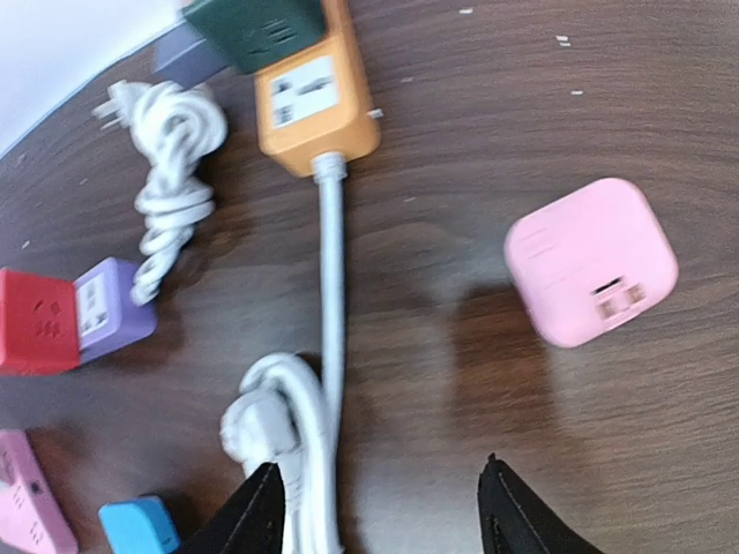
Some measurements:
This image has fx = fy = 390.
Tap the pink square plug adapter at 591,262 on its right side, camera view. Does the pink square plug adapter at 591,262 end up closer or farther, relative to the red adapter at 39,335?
closer
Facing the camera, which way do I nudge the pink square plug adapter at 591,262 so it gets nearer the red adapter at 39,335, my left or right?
right
